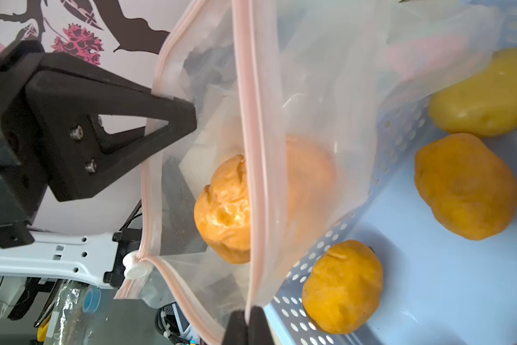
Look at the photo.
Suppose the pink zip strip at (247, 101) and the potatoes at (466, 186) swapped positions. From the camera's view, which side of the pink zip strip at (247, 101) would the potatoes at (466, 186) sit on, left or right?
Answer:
left
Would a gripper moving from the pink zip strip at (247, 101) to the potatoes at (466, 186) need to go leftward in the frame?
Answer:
no
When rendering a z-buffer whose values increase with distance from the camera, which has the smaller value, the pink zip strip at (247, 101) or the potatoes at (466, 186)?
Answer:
the pink zip strip
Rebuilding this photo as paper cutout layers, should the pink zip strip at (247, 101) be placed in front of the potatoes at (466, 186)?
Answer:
yes
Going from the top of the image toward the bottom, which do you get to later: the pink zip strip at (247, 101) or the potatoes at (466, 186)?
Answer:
the potatoes
